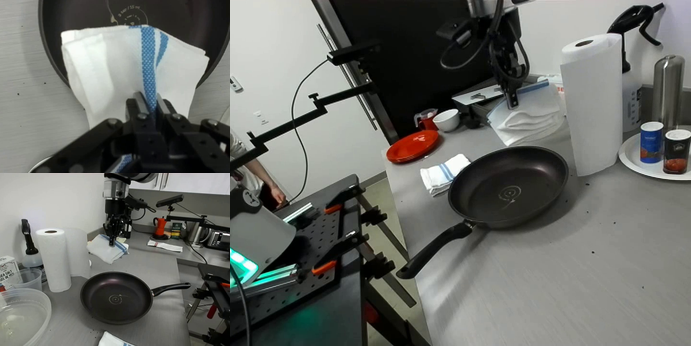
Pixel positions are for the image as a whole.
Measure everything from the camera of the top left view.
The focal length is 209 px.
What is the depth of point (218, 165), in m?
0.083
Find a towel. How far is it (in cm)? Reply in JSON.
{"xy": [119, 69], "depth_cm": 16.4}
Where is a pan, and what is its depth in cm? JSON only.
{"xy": [167, 9], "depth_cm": 36.9}
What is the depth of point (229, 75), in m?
0.426
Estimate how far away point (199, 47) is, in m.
0.372
